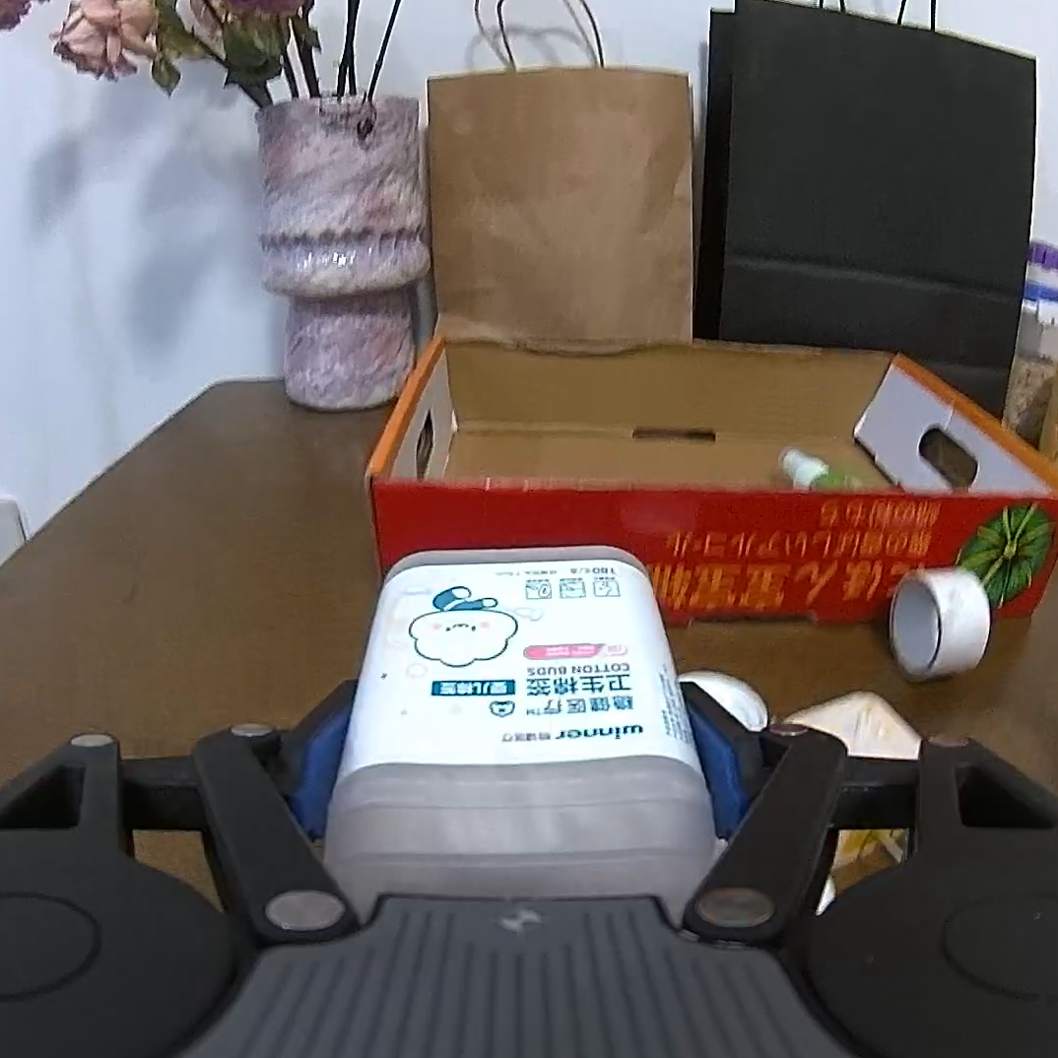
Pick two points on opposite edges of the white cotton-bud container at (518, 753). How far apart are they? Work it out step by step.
Physical span ≈ 5.6 cm
Edge pixels: (348, 732), (690, 732)
Span in pixels = 690 - 348 = 342 px
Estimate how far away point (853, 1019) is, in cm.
4.3
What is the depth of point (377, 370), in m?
0.559
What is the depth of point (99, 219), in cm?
60.7
